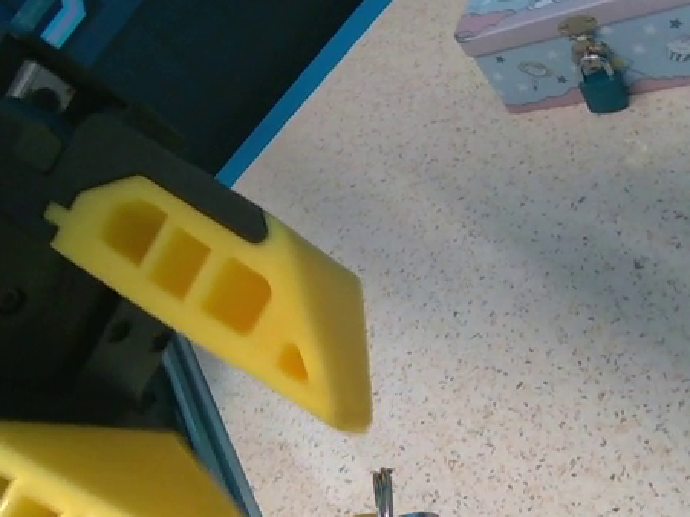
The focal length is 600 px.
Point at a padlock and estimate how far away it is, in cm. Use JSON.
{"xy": [603, 87], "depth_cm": 37.2}
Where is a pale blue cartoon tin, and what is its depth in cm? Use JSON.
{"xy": [681, 19], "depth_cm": 32.1}
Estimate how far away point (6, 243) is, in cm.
12.1
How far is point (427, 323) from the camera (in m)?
0.402
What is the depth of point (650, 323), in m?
0.308
